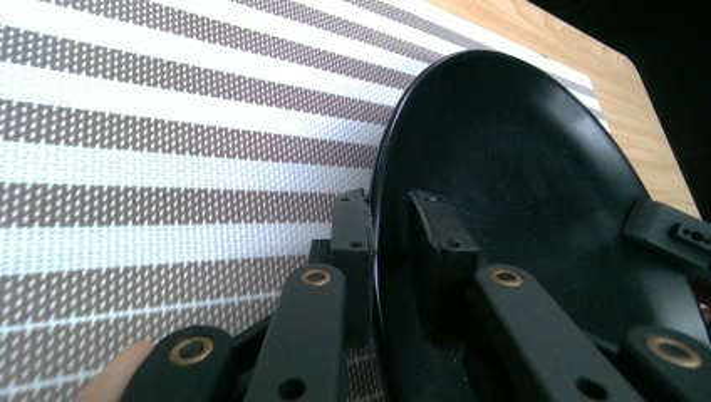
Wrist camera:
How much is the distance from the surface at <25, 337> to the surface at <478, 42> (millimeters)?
266
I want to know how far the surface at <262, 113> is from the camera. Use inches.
5.3
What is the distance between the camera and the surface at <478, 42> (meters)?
0.245
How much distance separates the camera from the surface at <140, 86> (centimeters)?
11.3
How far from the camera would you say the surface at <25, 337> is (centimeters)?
8.2
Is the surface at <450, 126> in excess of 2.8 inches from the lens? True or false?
true
